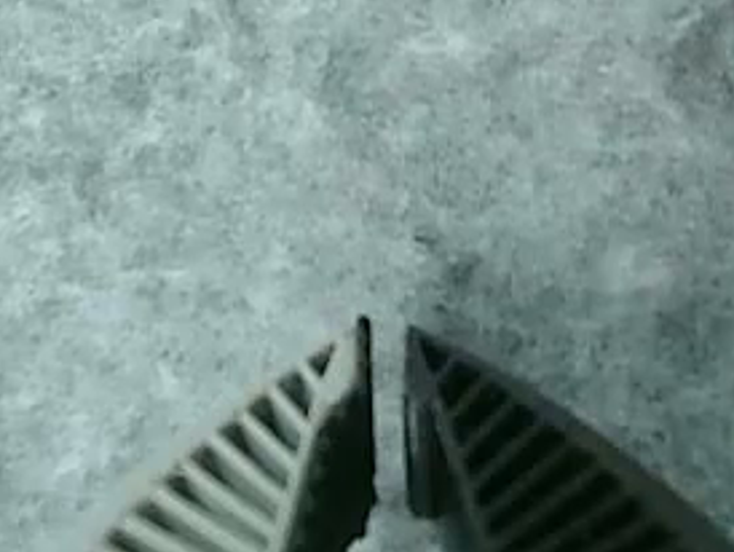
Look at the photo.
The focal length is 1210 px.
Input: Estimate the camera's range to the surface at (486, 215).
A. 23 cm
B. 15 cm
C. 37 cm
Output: B
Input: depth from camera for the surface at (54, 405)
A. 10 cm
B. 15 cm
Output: B
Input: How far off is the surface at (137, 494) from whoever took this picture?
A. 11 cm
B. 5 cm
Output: A
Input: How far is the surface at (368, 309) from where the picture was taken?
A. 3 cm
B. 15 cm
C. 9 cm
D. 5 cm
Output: B
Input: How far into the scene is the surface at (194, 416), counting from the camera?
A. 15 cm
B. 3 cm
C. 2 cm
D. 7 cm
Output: A
